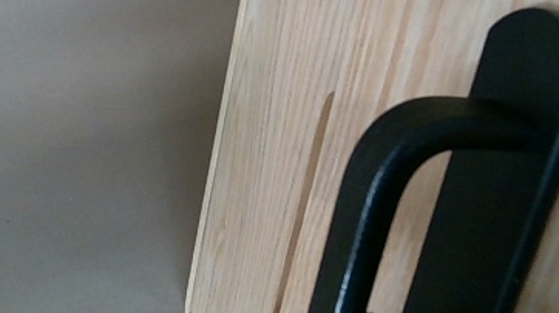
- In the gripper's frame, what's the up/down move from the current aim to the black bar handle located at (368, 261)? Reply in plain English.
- I'd say 3 cm up.
